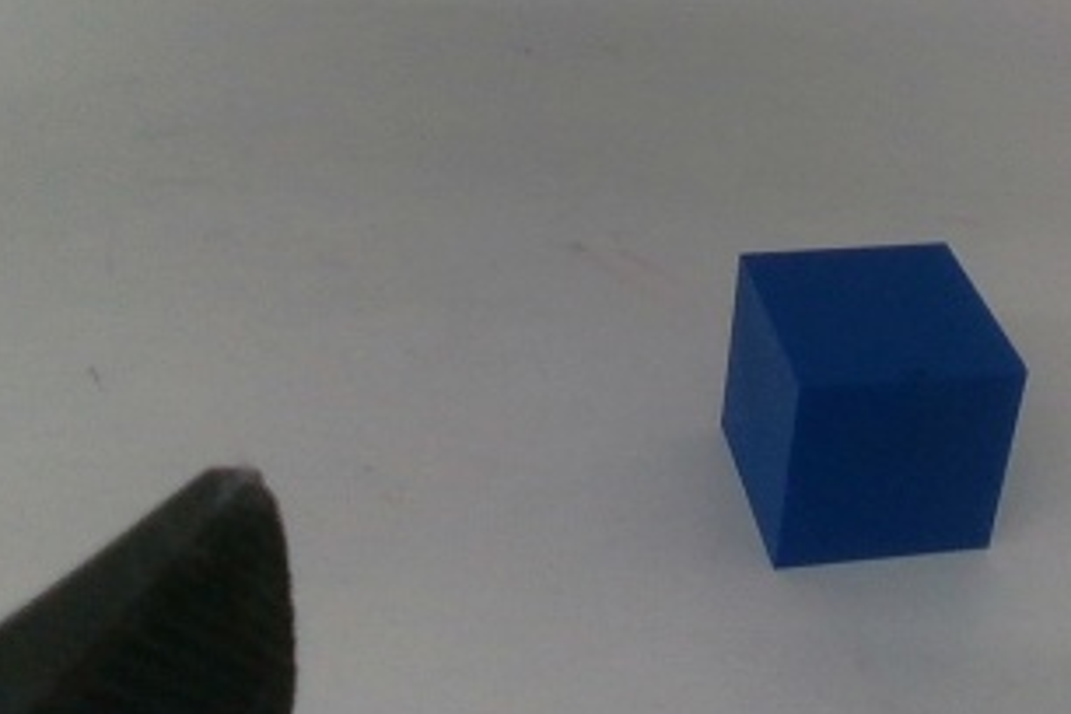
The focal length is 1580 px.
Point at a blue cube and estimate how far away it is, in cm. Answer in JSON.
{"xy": [869, 397], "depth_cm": 32.8}
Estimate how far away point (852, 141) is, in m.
0.528
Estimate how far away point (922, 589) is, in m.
0.349
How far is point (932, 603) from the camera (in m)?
0.345
